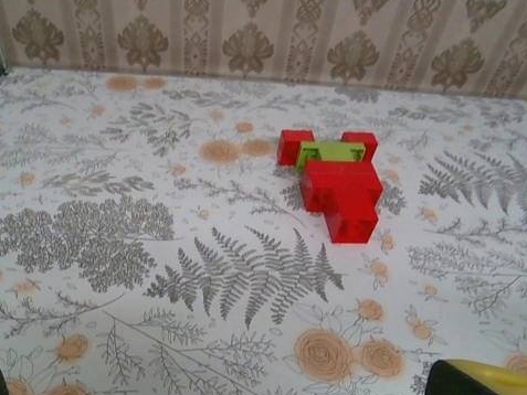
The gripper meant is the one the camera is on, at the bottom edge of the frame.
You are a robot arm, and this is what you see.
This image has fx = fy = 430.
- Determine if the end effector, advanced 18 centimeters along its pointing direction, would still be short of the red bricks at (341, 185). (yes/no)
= Yes.
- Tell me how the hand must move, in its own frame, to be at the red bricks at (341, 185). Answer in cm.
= right 11.5, down 6.2, forward 28.6
